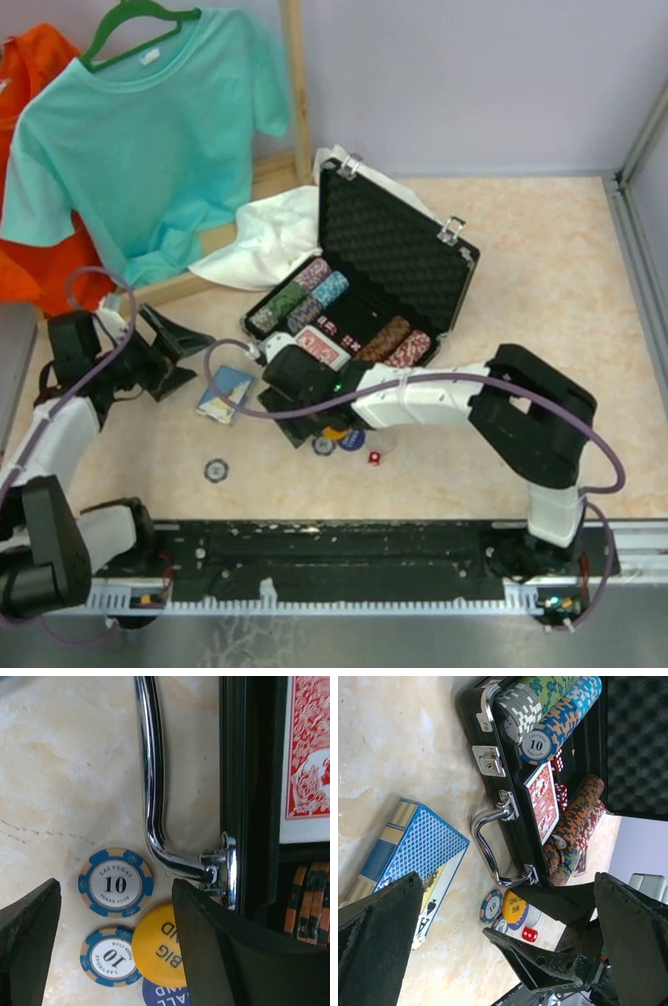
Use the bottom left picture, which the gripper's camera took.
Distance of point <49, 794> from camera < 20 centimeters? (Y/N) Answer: Y
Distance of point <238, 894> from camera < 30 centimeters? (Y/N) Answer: Y
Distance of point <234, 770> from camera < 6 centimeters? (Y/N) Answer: N
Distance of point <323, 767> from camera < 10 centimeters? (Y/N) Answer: N
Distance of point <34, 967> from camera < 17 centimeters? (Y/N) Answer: Y
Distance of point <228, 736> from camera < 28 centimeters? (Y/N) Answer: Y
